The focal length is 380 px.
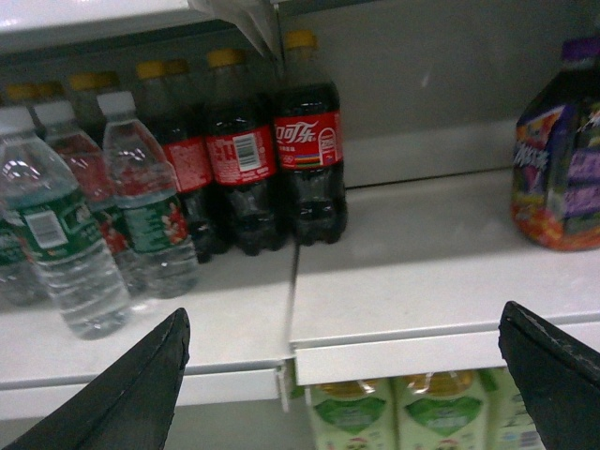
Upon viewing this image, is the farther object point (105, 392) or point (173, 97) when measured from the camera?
point (173, 97)

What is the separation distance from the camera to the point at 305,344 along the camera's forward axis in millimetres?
315

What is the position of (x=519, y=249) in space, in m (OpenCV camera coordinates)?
(0.228, 0.018, 0.397)

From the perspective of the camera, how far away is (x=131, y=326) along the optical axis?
0.39 meters

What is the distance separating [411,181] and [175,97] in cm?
37.4

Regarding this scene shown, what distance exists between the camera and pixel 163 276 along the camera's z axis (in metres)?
0.41

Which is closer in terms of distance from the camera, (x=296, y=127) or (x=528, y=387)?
(x=528, y=387)

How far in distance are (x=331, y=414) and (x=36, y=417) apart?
0.939ft

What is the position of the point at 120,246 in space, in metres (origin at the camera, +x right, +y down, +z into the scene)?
(-0.204, 0.014, 0.410)

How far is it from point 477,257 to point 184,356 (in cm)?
36.9

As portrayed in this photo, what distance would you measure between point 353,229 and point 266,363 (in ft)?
0.77

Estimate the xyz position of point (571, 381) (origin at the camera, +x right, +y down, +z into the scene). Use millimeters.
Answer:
(53, 30, 74)

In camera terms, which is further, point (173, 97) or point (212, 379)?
point (173, 97)

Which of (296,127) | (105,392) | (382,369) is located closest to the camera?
(105,392)

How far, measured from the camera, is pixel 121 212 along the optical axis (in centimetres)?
40.4

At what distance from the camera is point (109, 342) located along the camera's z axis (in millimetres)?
371

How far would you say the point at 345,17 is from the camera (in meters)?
0.50

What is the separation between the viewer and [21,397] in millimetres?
338

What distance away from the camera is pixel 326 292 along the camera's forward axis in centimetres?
38.0

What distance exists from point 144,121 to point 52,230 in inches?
6.64

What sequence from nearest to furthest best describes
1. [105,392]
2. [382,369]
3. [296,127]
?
[105,392], [382,369], [296,127]

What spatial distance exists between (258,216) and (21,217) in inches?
9.25

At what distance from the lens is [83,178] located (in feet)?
1.23
